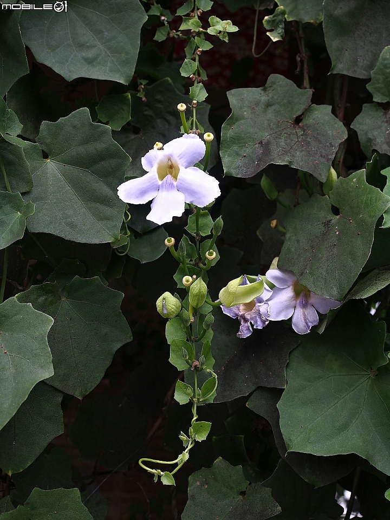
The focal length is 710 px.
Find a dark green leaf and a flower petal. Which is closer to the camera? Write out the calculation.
Dark green leaf: pixel (77, 180), depth ≈ 56.9 cm
Flower petal: pixel (167, 202), depth ≈ 49.2 cm
Compare the depths: 49.2 < 56.9
Answer: flower petal
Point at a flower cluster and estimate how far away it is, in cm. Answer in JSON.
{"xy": [281, 305], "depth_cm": 58.5}
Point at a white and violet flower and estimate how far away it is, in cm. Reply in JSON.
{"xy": [171, 180], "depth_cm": 50.2}
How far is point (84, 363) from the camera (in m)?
0.573
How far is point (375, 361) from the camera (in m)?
0.575
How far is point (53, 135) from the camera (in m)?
0.574
